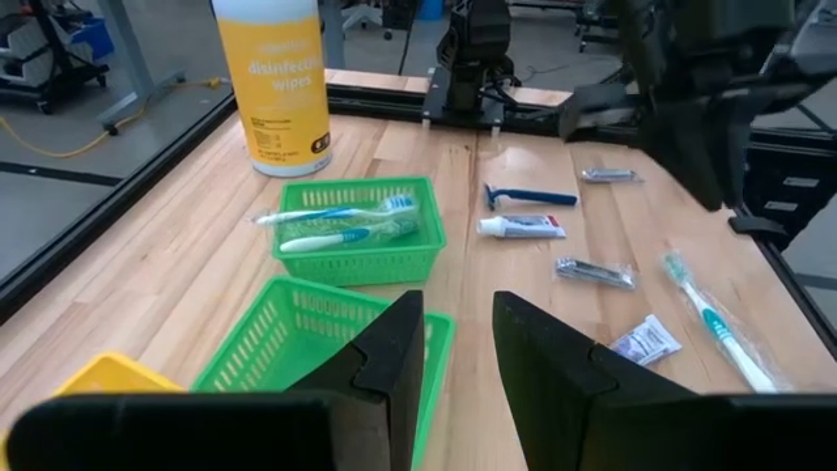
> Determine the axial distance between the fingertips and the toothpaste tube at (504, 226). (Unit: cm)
34.2
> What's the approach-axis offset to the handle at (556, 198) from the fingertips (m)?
0.406
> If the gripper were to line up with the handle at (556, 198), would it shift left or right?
right
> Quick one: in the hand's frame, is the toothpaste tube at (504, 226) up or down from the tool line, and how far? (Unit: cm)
down 8.9
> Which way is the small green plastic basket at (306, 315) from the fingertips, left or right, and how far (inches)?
left 4.2
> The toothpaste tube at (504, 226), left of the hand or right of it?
right
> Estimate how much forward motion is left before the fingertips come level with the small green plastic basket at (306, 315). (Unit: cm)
21.3
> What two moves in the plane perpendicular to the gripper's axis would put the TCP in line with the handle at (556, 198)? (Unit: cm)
right 15.2; down 7.3
